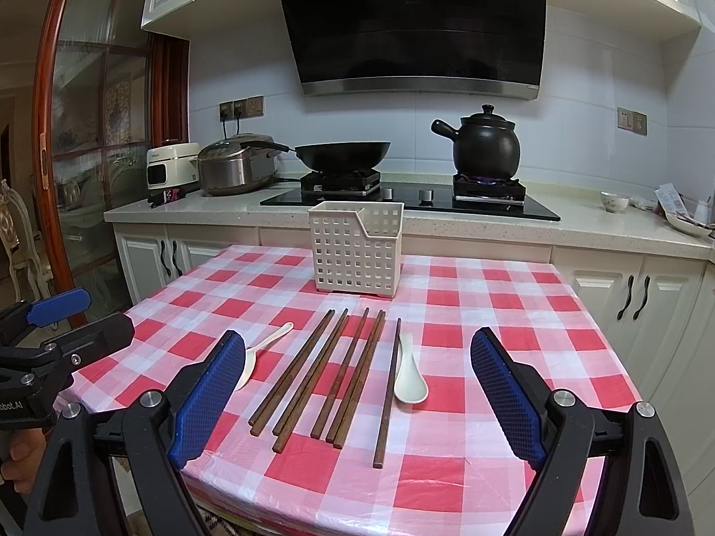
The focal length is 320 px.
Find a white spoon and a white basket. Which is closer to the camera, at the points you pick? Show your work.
White spoon: at (286, 327), depth ≈ 44.0 cm
White basket: at (355, 237), depth ≈ 50.4 cm
Depths: 44.0 < 50.4
Answer: white spoon
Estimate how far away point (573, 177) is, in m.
1.05
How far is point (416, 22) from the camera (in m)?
0.83
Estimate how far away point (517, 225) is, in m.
0.62
